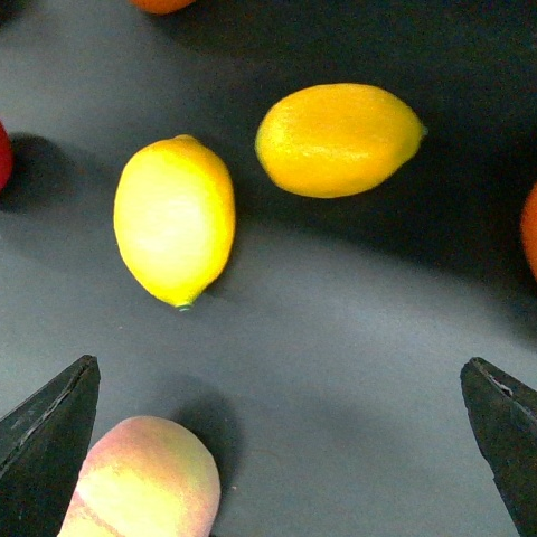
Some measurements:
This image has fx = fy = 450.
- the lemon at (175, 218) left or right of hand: left
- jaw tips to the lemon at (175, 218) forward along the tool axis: 12.8 cm
